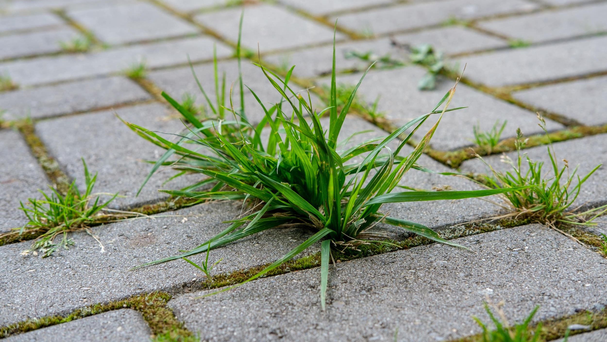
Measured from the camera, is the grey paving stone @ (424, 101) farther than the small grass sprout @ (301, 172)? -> yes
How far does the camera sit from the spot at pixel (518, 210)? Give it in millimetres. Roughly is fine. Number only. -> 491
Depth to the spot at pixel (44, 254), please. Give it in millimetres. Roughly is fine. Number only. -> 476
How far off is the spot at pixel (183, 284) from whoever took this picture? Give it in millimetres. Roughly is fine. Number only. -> 445
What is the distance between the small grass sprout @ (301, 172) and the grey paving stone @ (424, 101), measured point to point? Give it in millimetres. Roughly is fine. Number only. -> 211
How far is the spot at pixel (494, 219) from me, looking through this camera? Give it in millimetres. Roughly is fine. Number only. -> 488
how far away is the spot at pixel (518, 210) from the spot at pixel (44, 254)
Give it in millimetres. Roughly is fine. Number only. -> 260
